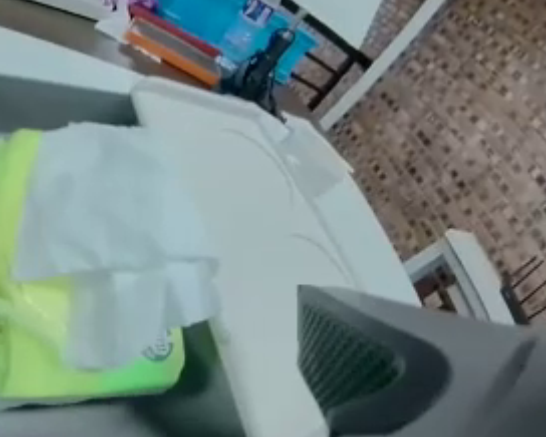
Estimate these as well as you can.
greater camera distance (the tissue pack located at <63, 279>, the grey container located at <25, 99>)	The grey container.
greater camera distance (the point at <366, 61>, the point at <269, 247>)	The point at <366, 61>.
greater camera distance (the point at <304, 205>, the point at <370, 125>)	The point at <370, 125>.
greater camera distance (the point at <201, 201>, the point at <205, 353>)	The point at <201, 201>.
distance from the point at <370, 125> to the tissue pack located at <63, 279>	93.0 inches.
